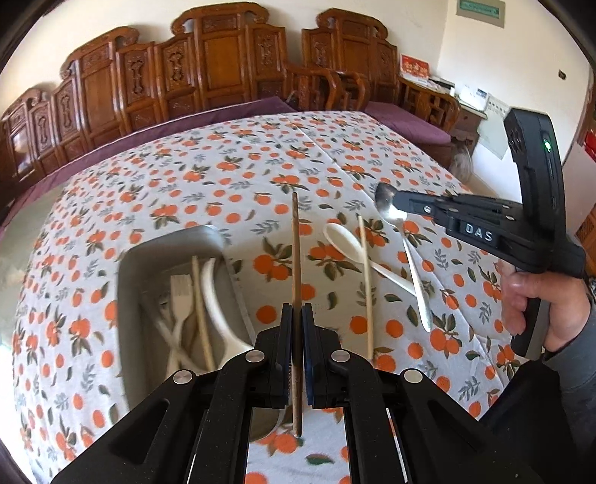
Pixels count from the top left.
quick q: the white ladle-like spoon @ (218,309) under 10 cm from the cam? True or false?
False

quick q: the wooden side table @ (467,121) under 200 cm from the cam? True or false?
True

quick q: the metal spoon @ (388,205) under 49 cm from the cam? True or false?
True

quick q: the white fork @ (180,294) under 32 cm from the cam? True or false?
True

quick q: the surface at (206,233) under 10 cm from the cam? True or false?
False

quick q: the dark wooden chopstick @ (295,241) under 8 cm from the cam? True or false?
False

